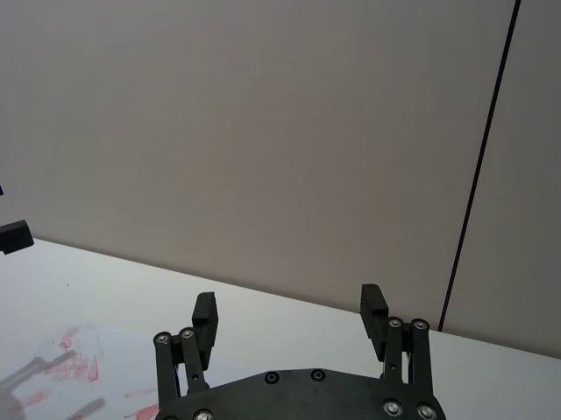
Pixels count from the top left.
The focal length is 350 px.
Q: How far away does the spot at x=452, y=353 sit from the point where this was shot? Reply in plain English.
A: The spot at x=452, y=353 sits 39 cm from the camera.
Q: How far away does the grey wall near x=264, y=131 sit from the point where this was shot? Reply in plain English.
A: The grey wall near x=264, y=131 sits 40 cm from the camera.
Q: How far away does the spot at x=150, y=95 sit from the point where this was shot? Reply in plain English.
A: The spot at x=150, y=95 sits 43 cm from the camera.
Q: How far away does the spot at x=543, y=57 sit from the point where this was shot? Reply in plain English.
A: The spot at x=543, y=57 sits 28 cm from the camera.
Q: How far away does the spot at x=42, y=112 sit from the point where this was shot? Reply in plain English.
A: The spot at x=42, y=112 sits 51 cm from the camera.
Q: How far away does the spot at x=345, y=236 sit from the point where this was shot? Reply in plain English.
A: The spot at x=345, y=236 sits 42 cm from the camera.
